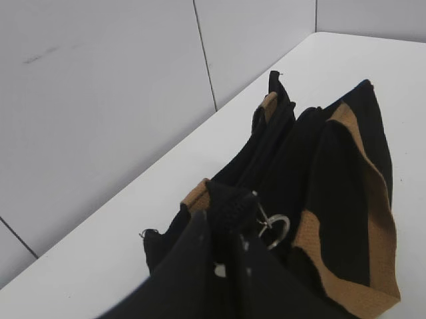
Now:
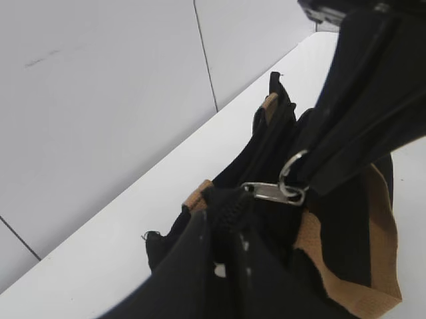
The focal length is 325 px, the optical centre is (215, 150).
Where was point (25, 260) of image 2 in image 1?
[23, 258]
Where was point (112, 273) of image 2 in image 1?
[109, 272]
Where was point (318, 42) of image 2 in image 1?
[317, 43]
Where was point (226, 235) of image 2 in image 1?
on the gripper
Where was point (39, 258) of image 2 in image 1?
[37, 256]
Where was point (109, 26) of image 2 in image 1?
[108, 24]
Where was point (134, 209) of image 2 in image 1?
[132, 207]
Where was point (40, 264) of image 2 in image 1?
[38, 262]
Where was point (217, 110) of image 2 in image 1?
[216, 109]
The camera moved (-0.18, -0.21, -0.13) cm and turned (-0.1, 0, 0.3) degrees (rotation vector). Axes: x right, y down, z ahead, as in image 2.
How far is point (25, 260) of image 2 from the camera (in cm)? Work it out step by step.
In image 1: (23, 258)
Lens distortion: small
Without the rotation = (23, 258) rotated by (0.1, 0, -0.3) degrees = (24, 258)
Disparity in y = 258 − 260 = -2 px, too small to triangulate
Depth by eye ≈ 43.2 cm
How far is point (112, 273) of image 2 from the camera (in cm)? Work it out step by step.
In image 1: (109, 272)
Lens distortion: small
Without the rotation = (109, 272) rotated by (0.1, 0, -0.3) degrees = (110, 272)
Disparity in x = 110 − 112 = -2 px, too small to triangulate
Depth by eye ≈ 37.3 cm
